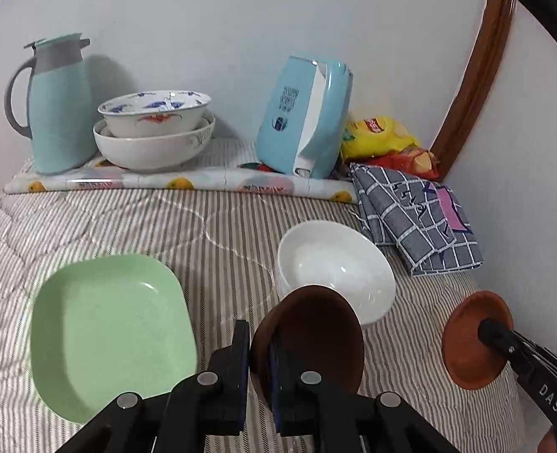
The depth of pixel [442, 225] is 40.0 centimeters.
The depth of pixel [294, 266] is 26.1 centimeters.
The camera sees pixel [153, 328] at a depth of 19.1 centimeters.
